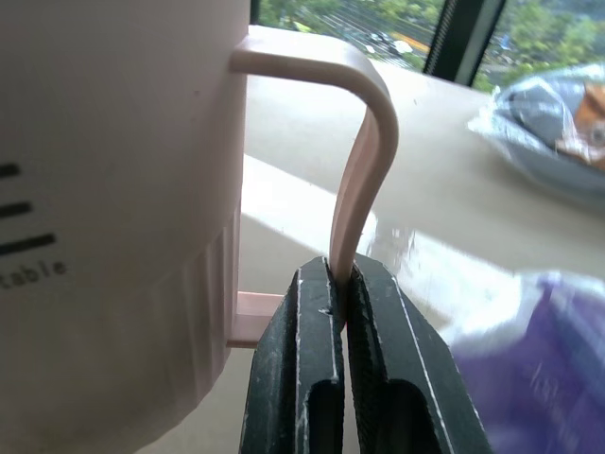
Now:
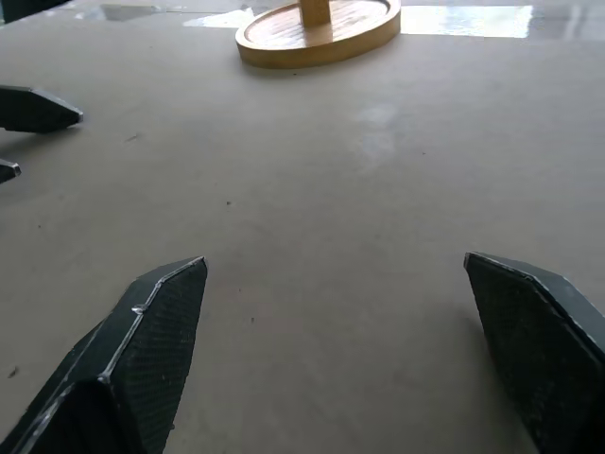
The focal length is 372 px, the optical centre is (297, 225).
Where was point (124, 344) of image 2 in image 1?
on the gripper
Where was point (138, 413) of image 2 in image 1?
on the gripper
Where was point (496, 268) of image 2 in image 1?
on the gripper
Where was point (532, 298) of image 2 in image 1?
on the gripper
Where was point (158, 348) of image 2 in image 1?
on the gripper
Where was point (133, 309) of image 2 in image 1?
on the gripper
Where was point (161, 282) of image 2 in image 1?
on the gripper
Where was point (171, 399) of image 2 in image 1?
on the gripper
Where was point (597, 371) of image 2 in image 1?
on the gripper
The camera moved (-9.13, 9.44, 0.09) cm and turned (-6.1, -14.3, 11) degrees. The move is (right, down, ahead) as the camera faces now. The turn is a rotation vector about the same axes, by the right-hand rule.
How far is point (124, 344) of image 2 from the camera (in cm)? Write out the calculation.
Match in image 1: it moves with the camera, so can't triangulate
Estimated depth ≈ 6.1 cm
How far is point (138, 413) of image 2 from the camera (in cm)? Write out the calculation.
Match in image 1: it moves with the camera, so can't triangulate
Estimated depth ≈ 6.2 cm
